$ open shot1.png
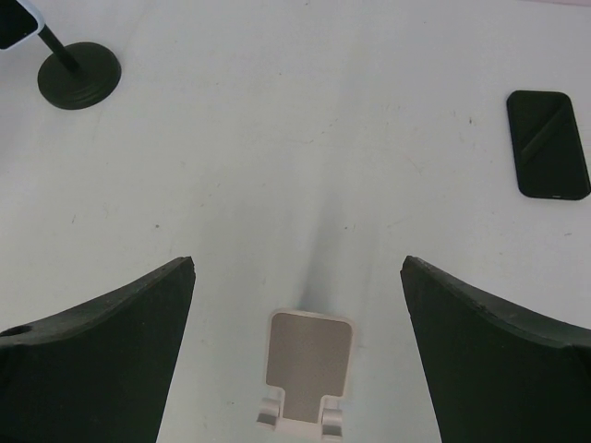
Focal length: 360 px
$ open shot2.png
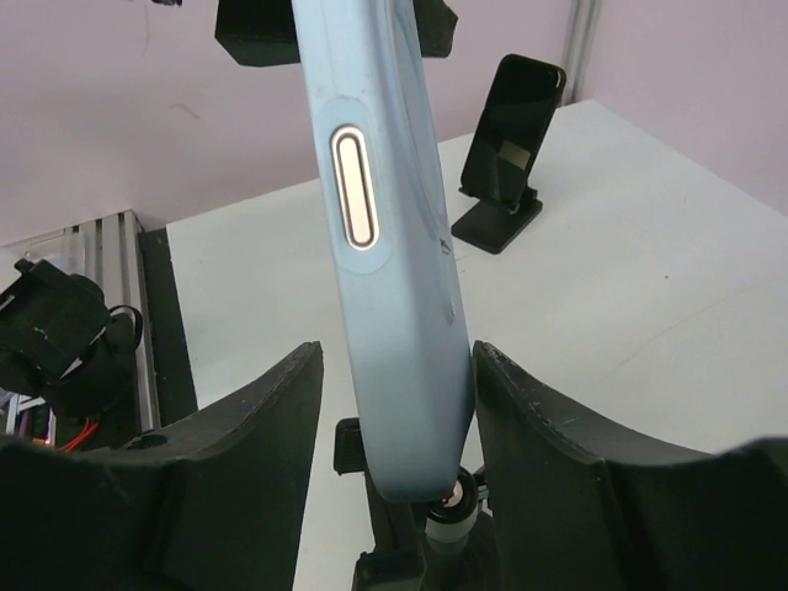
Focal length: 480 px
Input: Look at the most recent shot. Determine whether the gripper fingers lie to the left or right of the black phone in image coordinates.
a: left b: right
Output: a
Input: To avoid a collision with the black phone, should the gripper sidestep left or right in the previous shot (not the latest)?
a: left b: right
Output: a
